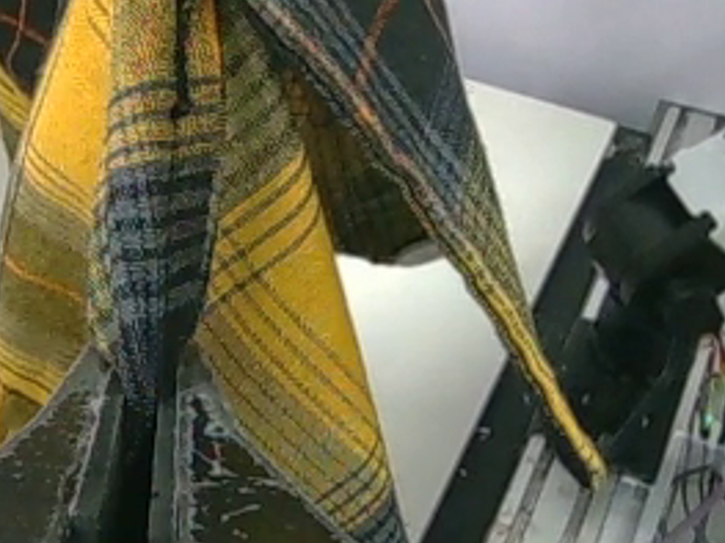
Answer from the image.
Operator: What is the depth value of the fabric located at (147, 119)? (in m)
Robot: 0.123 m
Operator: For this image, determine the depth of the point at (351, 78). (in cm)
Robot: 13.8 cm
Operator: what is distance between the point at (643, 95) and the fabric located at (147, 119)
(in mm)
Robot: 916 mm
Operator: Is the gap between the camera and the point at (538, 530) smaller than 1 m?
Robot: Yes
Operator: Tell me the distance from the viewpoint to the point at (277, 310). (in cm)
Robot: 14.7 cm
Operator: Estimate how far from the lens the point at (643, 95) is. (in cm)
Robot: 98.8 cm
